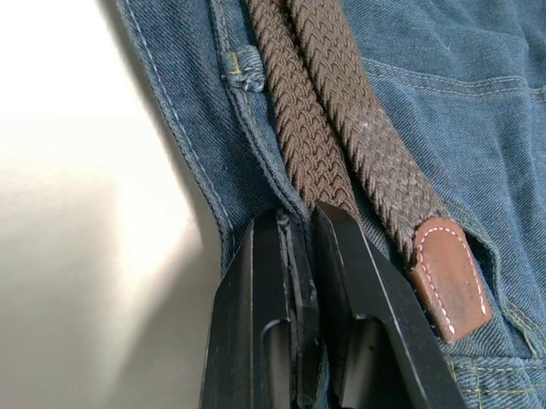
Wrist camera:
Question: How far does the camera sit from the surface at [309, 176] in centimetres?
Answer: 9.4

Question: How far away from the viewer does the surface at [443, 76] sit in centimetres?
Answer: 15.4

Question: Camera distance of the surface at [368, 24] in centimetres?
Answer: 13.9

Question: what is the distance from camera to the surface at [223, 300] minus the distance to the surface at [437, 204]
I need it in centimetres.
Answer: -4.4

